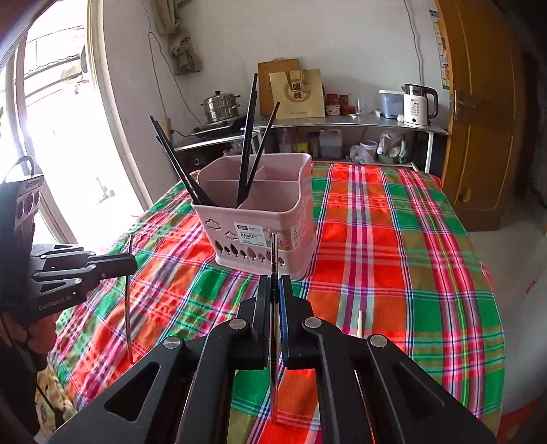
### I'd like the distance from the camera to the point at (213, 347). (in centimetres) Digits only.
6.3

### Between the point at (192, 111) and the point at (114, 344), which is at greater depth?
point at (192, 111)

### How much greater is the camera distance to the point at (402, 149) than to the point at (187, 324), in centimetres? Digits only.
92.6

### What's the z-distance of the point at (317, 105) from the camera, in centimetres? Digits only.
109.9

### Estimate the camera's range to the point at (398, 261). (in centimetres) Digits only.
26.0

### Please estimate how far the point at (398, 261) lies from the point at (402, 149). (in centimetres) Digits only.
129.8

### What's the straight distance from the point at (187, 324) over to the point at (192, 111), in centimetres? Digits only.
177.5

